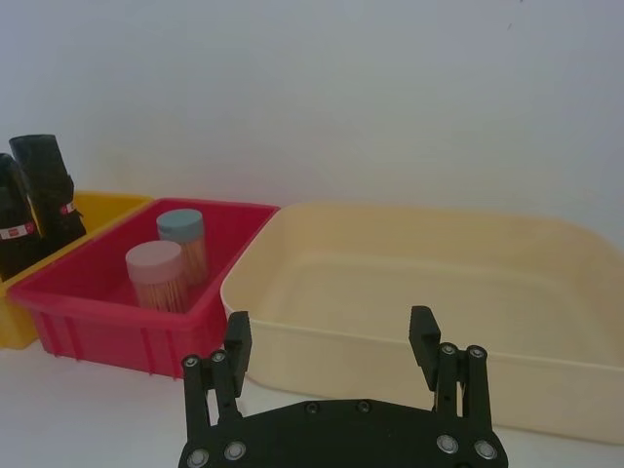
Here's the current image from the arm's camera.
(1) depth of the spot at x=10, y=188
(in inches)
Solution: Roughly 15.5 inches from the viewpoint.
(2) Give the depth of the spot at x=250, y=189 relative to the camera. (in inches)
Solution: 22.5 inches from the camera.
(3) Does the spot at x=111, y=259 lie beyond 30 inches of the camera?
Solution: No.
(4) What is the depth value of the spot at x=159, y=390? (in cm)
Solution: I'd say 31.9 centimetres.
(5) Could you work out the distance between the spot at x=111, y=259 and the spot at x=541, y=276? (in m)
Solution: Close to 0.510 metres.
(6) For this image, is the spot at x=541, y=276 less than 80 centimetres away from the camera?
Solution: Yes.
